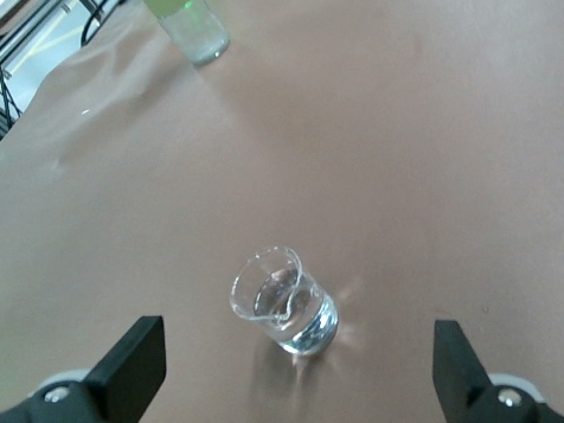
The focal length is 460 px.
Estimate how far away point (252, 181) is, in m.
0.435
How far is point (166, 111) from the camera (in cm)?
61.2
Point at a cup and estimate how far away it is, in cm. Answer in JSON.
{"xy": [305, 311], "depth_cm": 27.4}
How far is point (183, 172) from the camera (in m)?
0.496
